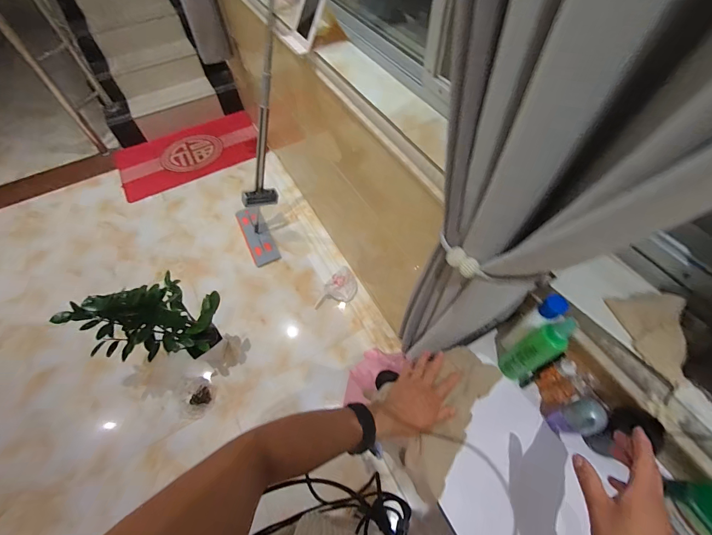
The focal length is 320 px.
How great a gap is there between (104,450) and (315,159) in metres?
1.781

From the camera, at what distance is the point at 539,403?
55.7 cm

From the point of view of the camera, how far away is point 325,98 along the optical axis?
173.9 centimetres

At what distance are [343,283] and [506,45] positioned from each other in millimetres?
1435

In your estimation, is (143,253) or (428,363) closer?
(428,363)

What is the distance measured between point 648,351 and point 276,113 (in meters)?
1.948

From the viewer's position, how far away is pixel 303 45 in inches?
39.68

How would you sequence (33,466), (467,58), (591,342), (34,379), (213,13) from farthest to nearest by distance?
(213,13) > (34,379) > (33,466) > (591,342) > (467,58)

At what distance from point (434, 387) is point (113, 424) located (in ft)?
5.077

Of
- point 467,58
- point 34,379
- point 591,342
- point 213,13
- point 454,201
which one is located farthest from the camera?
point 213,13

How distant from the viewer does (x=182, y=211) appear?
207.4 cm

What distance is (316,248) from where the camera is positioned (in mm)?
1932

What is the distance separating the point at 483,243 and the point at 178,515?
41.0 centimetres

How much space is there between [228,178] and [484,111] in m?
2.208

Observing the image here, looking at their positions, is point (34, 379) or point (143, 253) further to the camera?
point (143, 253)

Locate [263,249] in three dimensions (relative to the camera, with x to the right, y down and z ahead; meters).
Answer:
(-0.550, -0.109, 1.925)

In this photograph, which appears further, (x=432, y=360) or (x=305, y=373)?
(x=305, y=373)

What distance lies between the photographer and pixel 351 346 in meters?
1.528

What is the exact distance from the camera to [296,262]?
187.6 cm

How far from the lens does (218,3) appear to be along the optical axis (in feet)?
5.724

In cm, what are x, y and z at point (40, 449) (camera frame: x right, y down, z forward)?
(-133.7, 77.1, 137.4)

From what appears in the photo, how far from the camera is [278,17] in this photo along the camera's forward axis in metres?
1.183

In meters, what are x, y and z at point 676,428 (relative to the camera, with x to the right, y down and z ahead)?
(0.448, 0.224, 0.453)
